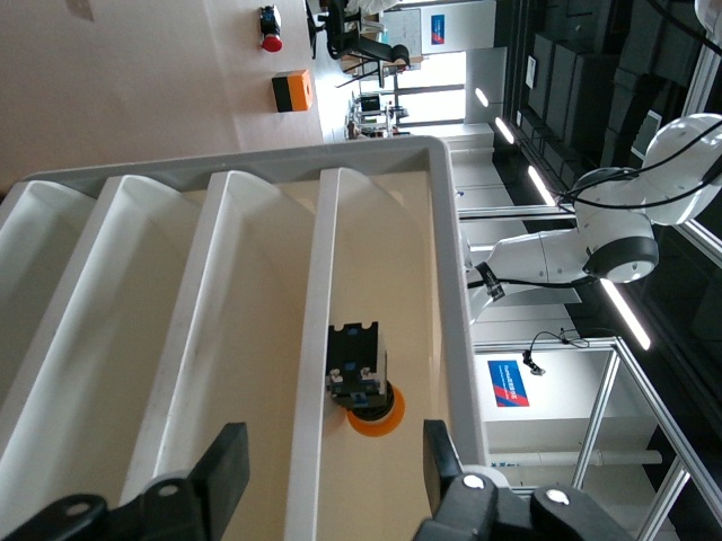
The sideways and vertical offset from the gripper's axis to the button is 0.9 centimeters to the right and 0.2 centimeters up.
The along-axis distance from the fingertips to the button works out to 6.0 centimeters.
